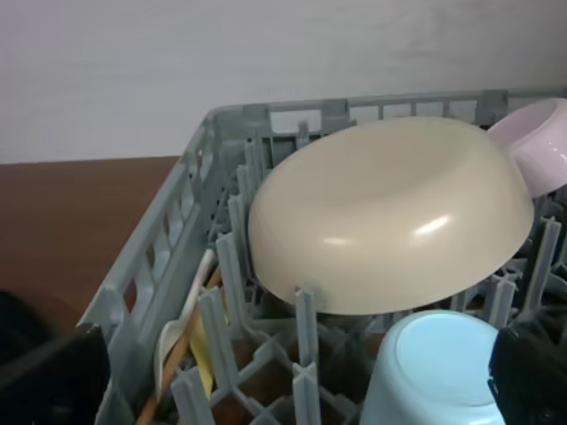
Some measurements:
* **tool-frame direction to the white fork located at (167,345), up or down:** down
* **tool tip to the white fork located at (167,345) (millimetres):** 211
